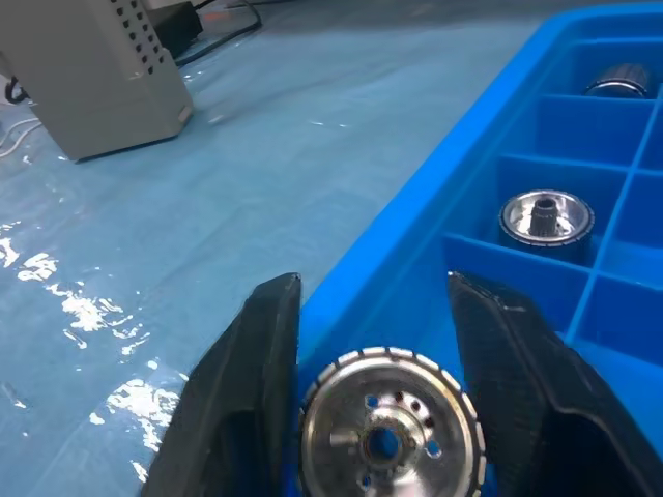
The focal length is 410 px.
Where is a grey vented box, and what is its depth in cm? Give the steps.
Pixel: (92, 72)
Endpoints: (18, 80), (182, 80)
Apparent size = 182 - 18 = 164 px
Physical size ≈ 14.2 cm
Depth = focal length * physical size / apparent size = 410 * 14.2 / 164 = 35.5 cm
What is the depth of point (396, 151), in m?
0.269
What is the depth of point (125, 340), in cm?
20.1
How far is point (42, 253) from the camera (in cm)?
28.8
